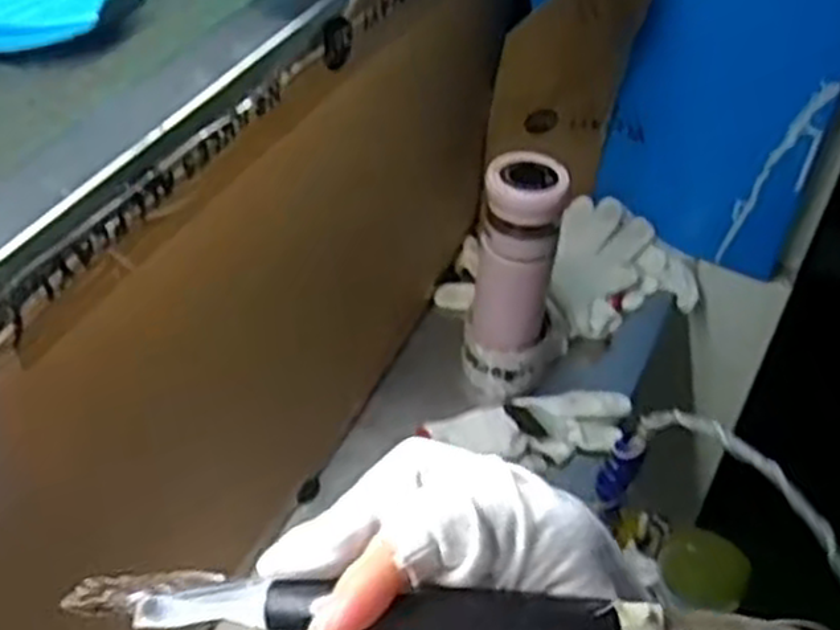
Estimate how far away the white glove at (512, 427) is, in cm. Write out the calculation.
Edge pixels: (418, 433), (632, 409)
Real size ≈ 18.7 cm
Apparent size = √((632 − 418)² + (433 − 409)²) = 215 px
Focal length ≈ 990 px
Distance = focal length × real size ÷ apparent size = 990 × 18.7 ÷ 215 = 86.1 cm
